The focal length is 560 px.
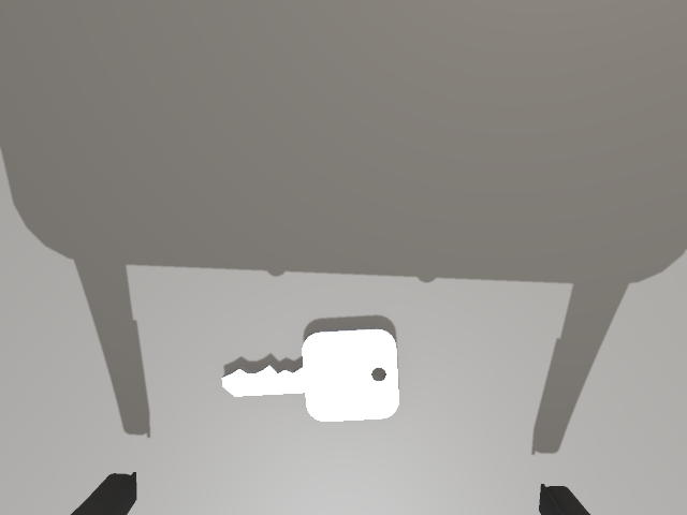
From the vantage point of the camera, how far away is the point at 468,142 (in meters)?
0.147

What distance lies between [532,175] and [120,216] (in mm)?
110

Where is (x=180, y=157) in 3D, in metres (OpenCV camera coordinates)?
(-0.043, -0.027, 0.149)

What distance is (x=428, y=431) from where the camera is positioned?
0.521ft

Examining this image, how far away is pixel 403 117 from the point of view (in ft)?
0.480

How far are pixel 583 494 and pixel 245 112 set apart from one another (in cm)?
14.2

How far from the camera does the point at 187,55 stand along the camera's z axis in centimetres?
14.5

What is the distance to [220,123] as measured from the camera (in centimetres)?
14.7

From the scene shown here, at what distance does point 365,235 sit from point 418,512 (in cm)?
8.2

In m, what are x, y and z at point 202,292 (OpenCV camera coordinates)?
(-0.039, 0.010, 0.154)

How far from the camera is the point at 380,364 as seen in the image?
15.2 centimetres

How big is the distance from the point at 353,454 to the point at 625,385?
78mm

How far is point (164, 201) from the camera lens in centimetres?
15.1

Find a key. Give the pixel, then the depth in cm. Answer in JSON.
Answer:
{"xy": [333, 374], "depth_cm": 15.3}

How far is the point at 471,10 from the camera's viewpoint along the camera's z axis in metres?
0.142
